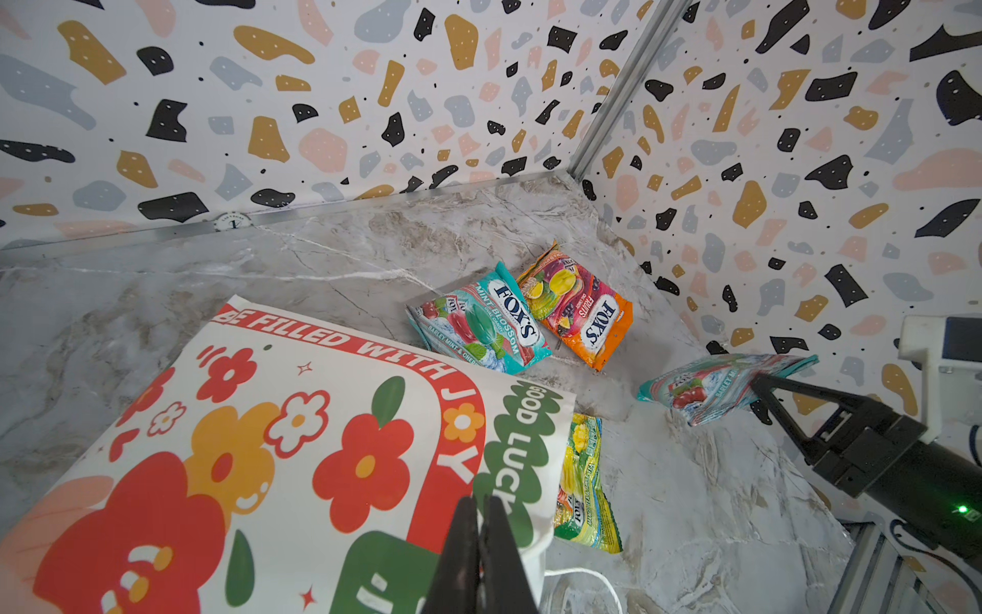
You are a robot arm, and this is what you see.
[request] If the orange packet at pixel (574, 303) were slid to the green-yellow packet at pixel (584, 523), which way would it move in the image, down or up?
A: up
B: down
[reply] B
[request] Going from the teal packet at pixel (475, 325) to the green-yellow packet at pixel (584, 523), what are the camera-frame left/right, up/down and forward/back distances?
A: right 11.1 cm, then down 18.5 cm, then back 6.1 cm
B: left 11.1 cm, then up 18.5 cm, then back 6.1 cm
C: right 11.1 cm, then up 18.5 cm, then back 6.1 cm
D: left 11.1 cm, then down 18.5 cm, then back 6.1 cm
[reply] A
